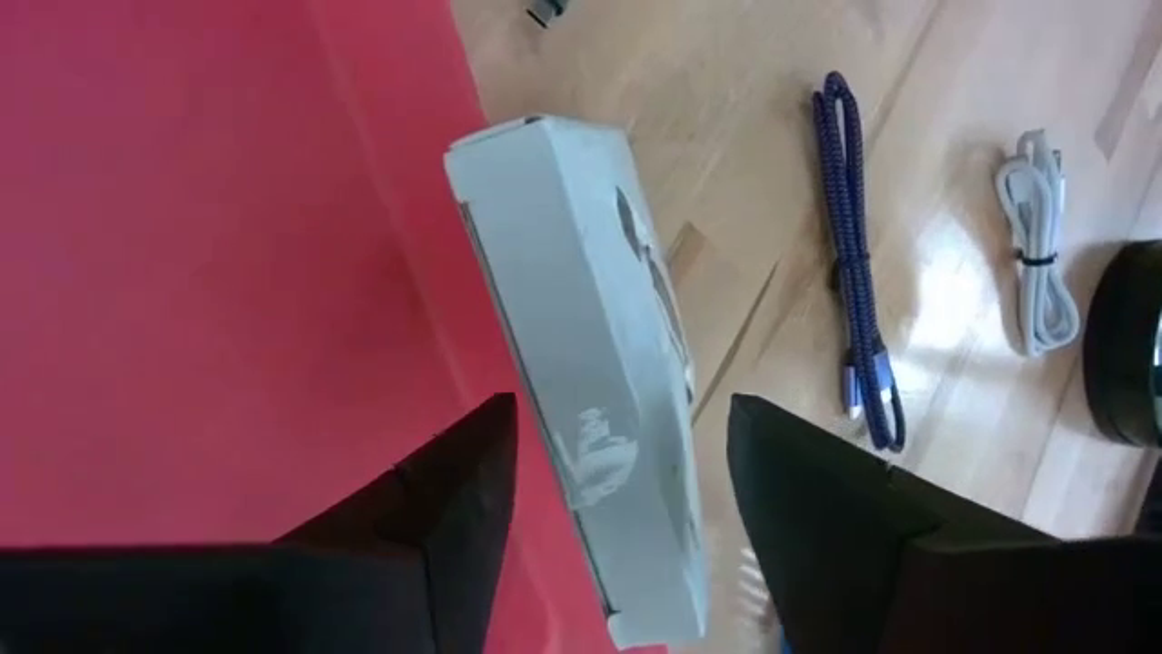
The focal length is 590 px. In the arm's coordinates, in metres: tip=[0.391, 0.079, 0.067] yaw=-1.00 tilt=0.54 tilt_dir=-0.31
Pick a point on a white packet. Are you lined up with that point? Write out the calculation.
White packet: pixel (580, 364)
Spot straight below the gripper: (635, 422)
Gap right in the picture ≈ -0.019 m
Gap up in the picture ≈ 0.013 m
Picture right, in the arm's axes = (cos(yaw), sin(yaw)) = (cos(-1.00), sin(-1.00)) = (0.540, -0.841)
Picture up, in the arm's axes = (-sin(yaw), cos(yaw)) = (0.841, 0.540)
Move = gap right · picture right + gap up · picture up = -0.019 · (0.540, -0.841) + 0.013 · (0.841, 0.540) = (0.001, 0.023) m
Target = tip + move = (0.391, 0.079) + (0.001, 0.023) = (0.392, 0.102) m
Length of the move = √(0.001² + 0.023²) = 0.023 m
Lined up (within 0.02 m)? 0.023 ≥ 0.02, so no
